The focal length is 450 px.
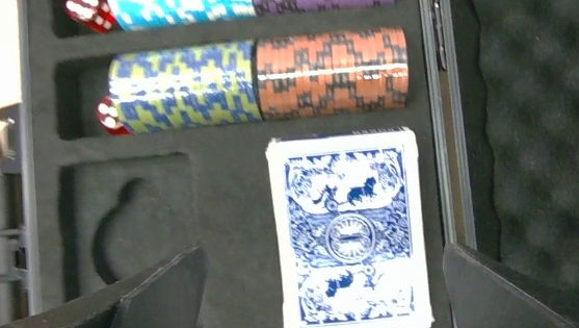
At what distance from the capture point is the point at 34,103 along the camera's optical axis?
9.33 inches

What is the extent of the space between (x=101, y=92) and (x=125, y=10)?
4.9 centimetres

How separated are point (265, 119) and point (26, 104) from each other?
0.400 feet

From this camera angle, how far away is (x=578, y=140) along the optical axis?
181mm

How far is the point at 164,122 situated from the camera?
219mm

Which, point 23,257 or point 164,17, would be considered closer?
point 164,17

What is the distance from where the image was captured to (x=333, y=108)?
21.0 cm

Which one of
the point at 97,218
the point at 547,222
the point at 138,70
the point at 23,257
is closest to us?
the point at 547,222

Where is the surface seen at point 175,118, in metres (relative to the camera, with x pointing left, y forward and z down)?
(0.053, 0.217, -0.022)

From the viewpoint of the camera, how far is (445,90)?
0.690 feet

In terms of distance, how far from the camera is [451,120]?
0.21m

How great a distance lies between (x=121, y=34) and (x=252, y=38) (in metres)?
0.07

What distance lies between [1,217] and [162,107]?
0.437 feet

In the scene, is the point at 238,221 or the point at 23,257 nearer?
the point at 238,221

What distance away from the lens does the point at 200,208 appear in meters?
0.22

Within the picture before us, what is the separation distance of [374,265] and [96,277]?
0.14 m

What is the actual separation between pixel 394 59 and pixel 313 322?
12.5 cm

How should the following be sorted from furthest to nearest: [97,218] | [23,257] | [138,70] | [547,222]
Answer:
[23,257]
[97,218]
[138,70]
[547,222]

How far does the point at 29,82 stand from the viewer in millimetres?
238

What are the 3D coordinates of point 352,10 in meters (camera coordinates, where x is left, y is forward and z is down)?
(-0.031, 0.215, -0.075)

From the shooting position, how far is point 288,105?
208mm

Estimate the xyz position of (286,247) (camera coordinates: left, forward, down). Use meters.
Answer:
(0.001, 0.210, 0.038)
